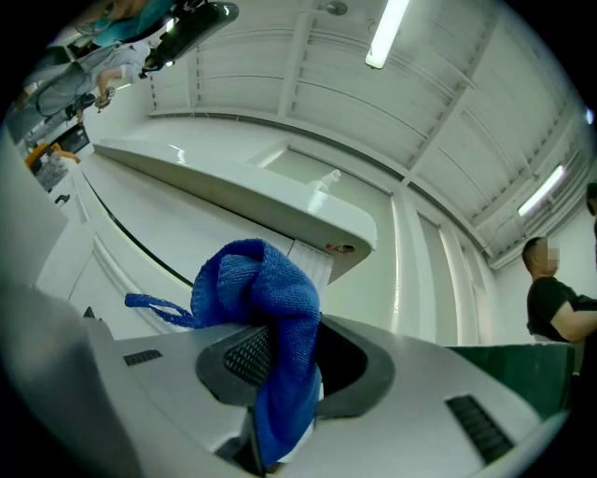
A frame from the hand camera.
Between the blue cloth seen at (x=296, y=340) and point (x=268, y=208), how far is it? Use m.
0.121 m or so.
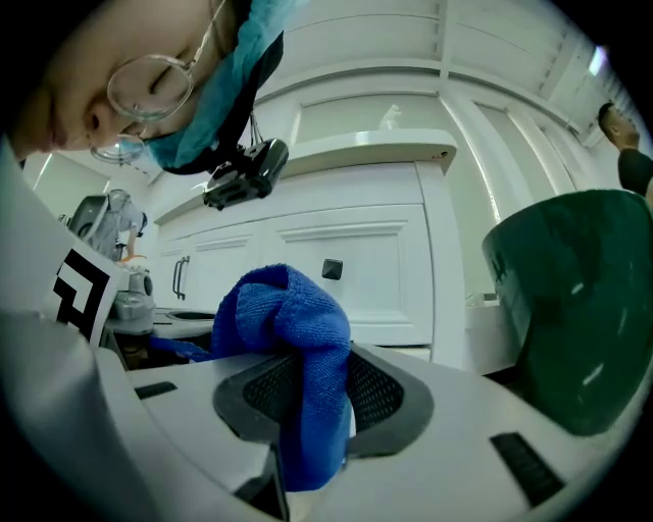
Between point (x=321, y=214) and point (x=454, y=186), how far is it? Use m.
1.210 m or so.
